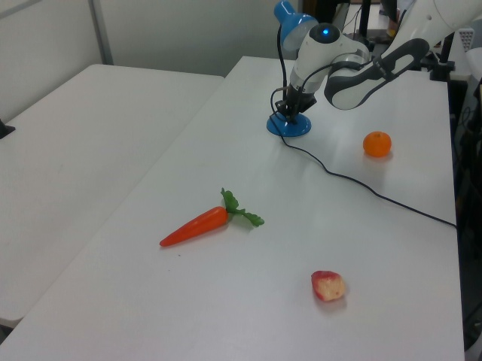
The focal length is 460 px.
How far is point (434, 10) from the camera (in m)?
0.927
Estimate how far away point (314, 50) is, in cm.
108.8
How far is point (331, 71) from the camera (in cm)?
111.5
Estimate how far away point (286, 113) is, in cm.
133.4
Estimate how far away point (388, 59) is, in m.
0.992
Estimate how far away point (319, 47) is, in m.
1.075
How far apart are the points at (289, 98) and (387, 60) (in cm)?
33.4
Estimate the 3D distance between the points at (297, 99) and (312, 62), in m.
0.154
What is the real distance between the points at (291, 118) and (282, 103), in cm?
9.8
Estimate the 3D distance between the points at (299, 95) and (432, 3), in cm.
40.8
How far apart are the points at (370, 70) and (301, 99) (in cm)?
26.2
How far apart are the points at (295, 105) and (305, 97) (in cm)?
6.0
